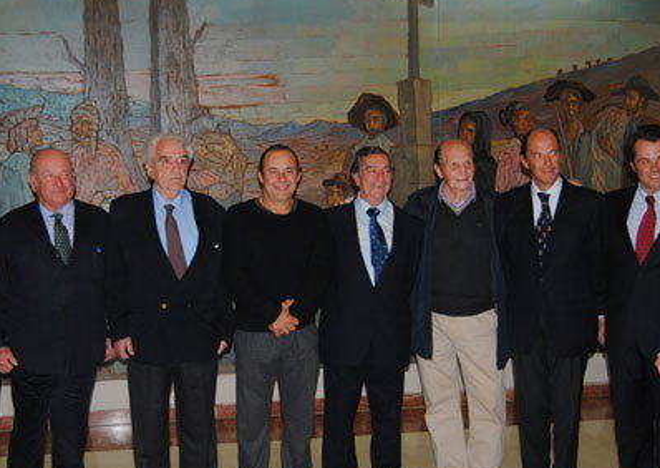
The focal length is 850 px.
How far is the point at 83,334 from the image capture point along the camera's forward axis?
12.8 ft

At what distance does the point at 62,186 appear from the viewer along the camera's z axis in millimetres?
3906

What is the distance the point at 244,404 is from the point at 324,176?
2.65 meters

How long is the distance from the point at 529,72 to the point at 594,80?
0.54 m

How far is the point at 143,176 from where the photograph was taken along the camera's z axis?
6.24 metres

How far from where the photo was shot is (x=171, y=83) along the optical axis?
623 centimetres

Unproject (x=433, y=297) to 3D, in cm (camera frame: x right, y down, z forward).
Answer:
(54, 33, 446)

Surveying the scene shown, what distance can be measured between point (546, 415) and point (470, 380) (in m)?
0.42

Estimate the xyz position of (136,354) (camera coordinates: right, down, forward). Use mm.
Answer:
(-912, 567, 3958)

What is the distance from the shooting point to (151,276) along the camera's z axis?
3.95 metres

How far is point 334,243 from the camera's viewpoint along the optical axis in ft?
14.0

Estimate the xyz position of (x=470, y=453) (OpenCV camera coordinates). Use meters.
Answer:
(0.76, 1.19, 4.59)

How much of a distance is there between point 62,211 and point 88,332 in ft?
1.92

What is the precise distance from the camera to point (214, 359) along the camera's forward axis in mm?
4094

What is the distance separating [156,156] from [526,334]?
6.57 feet

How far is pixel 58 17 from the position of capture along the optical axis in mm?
6042

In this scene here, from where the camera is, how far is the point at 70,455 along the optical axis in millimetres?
3987

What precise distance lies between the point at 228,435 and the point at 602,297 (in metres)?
2.88

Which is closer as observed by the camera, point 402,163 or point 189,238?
point 189,238

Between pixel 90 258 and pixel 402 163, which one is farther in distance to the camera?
pixel 402 163

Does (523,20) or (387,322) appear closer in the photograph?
(387,322)
